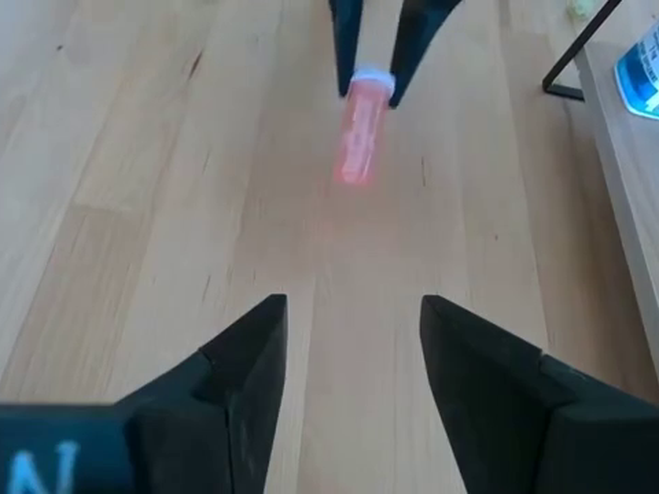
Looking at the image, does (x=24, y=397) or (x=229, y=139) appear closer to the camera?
(x=24, y=397)

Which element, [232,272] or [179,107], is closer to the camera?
[232,272]

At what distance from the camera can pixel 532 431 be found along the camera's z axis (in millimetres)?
64

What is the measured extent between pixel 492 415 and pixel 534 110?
346 mm

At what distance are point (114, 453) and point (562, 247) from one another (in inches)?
12.44

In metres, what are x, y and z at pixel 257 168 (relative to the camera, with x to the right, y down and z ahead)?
(-0.045, -0.049, 0.274)

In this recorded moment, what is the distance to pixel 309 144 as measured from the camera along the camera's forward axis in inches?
11.52

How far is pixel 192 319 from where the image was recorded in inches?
8.76

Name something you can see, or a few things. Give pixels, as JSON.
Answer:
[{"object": "pink bottle", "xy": [361, 137]}]

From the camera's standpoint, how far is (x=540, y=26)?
1.381ft

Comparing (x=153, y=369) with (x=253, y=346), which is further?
(x=153, y=369)

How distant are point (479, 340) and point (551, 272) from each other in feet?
0.772

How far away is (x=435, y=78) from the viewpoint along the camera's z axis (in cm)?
35.2

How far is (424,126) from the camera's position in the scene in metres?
0.324

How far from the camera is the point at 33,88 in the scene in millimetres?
266

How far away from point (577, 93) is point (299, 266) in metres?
0.290

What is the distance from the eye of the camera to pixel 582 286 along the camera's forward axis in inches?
11.35

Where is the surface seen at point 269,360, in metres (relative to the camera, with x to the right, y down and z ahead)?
(-0.012, 0.022, 0.086)
